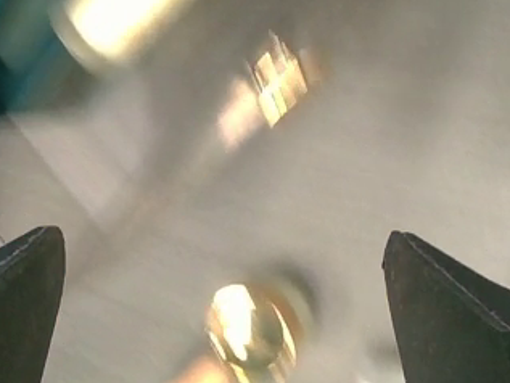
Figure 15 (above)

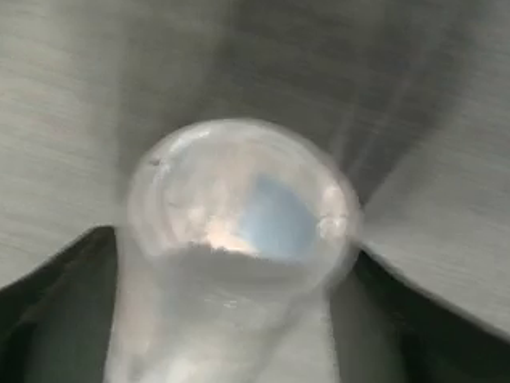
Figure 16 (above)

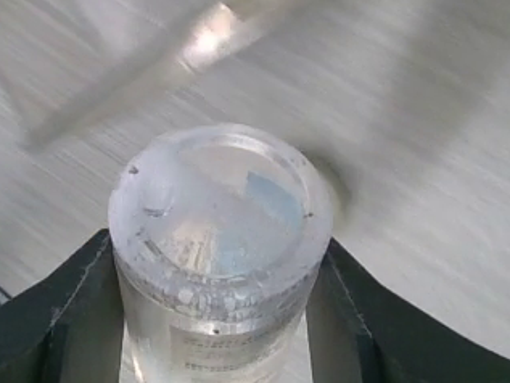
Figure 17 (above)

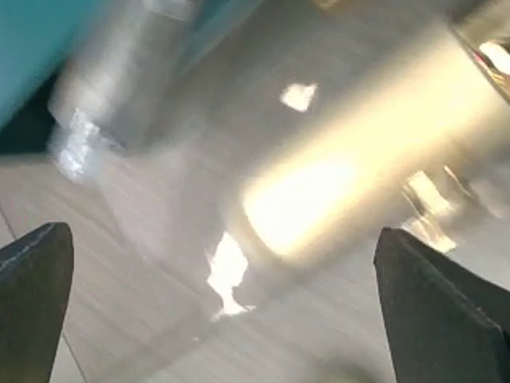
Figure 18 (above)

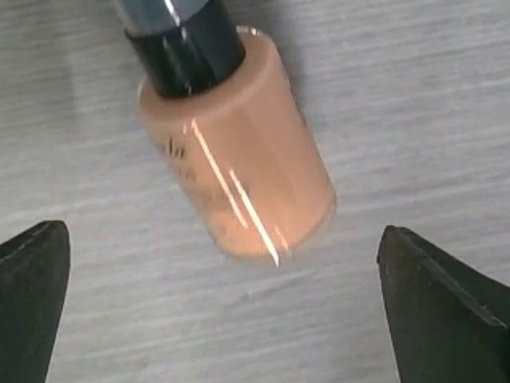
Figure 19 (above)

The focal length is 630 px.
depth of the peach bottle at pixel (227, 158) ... 14 centimetres
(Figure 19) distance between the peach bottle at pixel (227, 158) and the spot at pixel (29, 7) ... 6 centimetres
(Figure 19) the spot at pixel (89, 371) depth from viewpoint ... 24 centimetres
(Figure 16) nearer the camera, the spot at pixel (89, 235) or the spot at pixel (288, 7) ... the spot at pixel (288, 7)
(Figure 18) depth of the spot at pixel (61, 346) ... 49 centimetres
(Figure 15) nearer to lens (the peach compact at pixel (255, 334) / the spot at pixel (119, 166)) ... the peach compact at pixel (255, 334)
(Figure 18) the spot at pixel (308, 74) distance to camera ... 36 centimetres
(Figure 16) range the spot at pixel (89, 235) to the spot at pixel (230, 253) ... 3 centimetres
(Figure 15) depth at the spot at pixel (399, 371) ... 40 centimetres
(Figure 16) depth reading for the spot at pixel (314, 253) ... 15 centimetres
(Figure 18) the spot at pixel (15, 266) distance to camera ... 11 centimetres
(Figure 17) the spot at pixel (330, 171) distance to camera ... 34 centimetres
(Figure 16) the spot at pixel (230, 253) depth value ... 15 centimetres
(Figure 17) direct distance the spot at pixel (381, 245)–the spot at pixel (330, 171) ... 5 centimetres
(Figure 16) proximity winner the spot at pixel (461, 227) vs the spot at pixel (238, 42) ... the spot at pixel (238, 42)
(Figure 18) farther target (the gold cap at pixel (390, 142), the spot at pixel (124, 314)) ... the spot at pixel (124, 314)
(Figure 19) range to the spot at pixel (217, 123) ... 14 centimetres
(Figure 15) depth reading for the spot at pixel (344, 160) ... 39 centimetres
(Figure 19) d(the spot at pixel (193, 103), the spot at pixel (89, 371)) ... 14 centimetres
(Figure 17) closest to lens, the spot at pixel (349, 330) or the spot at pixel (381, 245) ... the spot at pixel (349, 330)
